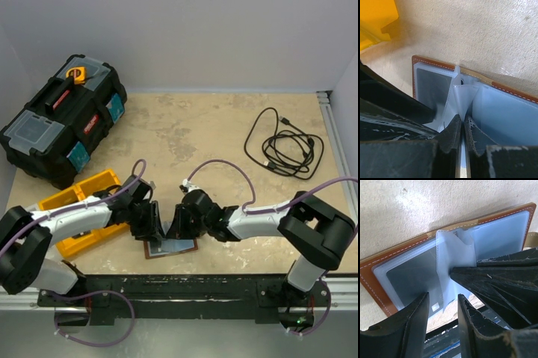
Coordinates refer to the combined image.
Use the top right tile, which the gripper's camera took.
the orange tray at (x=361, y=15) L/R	left
